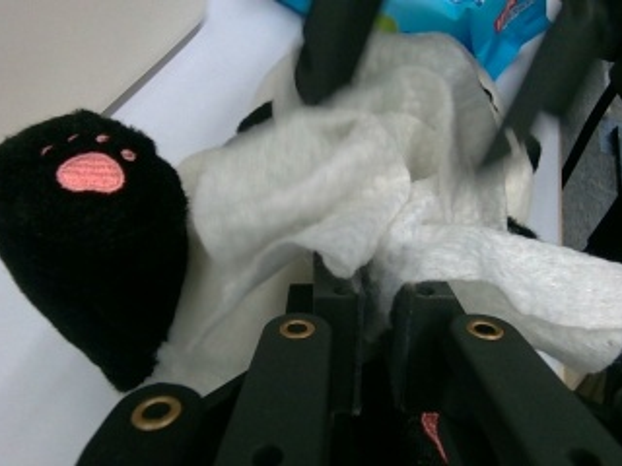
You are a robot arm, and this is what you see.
range to the white wipe at 372,208 (cm): 9.8
depth of the surface at 393,280 (cm): 9.4
the surface at 471,397 depth (cm): 6.2
lens-to-surface at 37,319 distance (cm): 21.3
